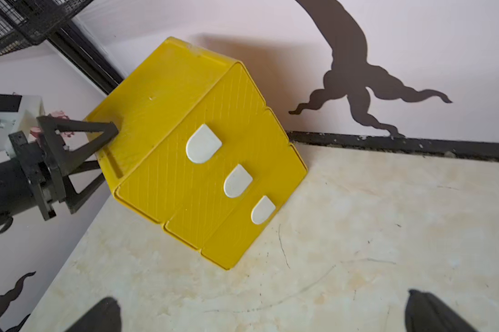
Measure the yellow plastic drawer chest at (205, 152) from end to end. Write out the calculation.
True size ≈ 28.9 cm
Opposite edges: (120, 84), (277, 210)
Apparent size = √((277 - 120)² + (210 - 84)²) = 201 px
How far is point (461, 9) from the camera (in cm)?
31.3
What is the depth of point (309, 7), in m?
0.39
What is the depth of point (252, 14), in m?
0.44
